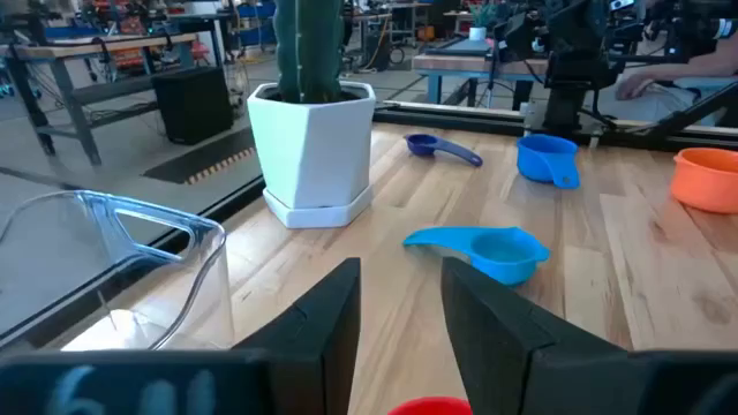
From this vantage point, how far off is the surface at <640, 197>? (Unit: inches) 18.5 inches
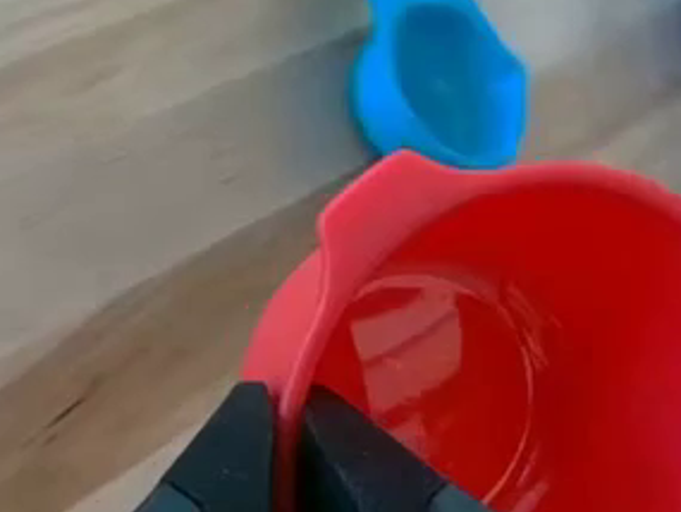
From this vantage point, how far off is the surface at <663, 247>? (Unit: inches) 4.8 inches
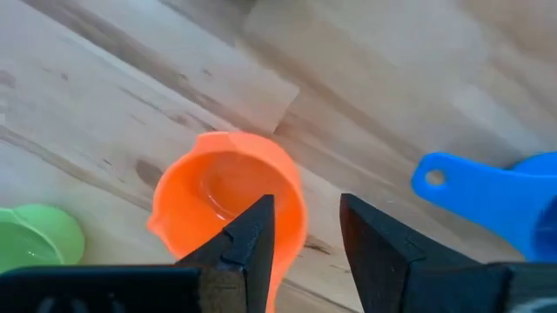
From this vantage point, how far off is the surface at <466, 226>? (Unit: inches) 8.4 inches
